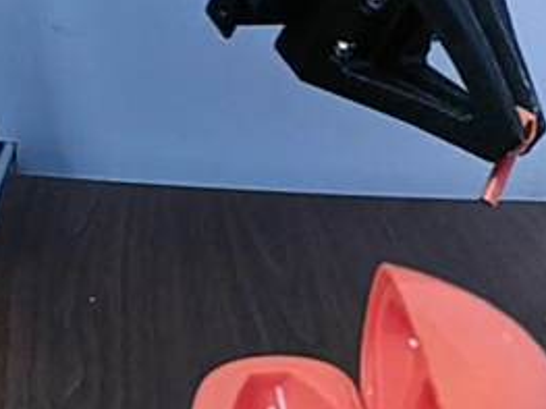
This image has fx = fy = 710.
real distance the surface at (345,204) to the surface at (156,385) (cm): 35.4
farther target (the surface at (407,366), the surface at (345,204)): surface at (345,204)
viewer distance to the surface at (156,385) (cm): 48.8
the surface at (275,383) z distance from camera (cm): 9.0
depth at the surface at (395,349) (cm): 8.3
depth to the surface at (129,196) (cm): 71.5
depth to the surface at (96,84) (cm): 74.0
